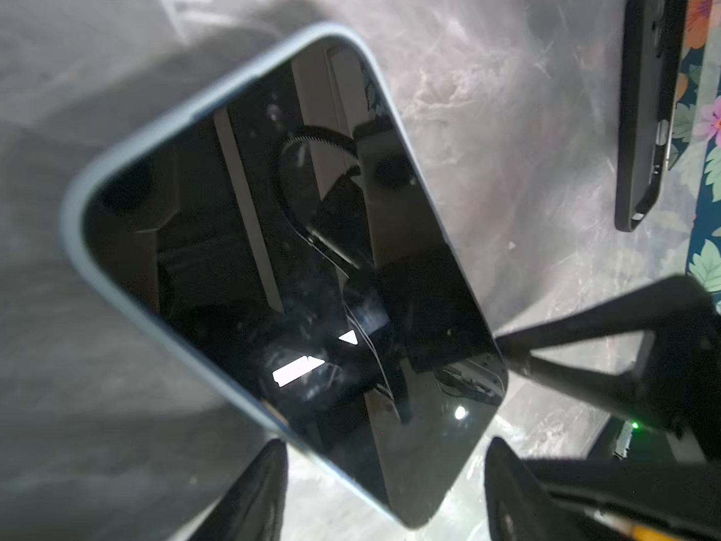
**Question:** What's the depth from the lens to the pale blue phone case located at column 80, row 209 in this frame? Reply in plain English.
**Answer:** Roughly 6.6 cm from the viewpoint.

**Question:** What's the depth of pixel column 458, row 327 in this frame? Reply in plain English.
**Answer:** Roughly 12.1 cm from the viewpoint.

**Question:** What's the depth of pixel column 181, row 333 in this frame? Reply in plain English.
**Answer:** Roughly 7.8 cm from the viewpoint.

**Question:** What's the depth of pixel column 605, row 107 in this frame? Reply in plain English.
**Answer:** Roughly 19.6 cm from the viewpoint.

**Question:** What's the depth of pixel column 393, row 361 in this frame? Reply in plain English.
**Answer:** Roughly 10.9 cm from the viewpoint.

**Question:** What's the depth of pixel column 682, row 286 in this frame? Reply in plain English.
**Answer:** Roughly 12.1 cm from the viewpoint.

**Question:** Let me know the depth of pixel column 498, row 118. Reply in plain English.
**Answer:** 13.5 cm from the camera.

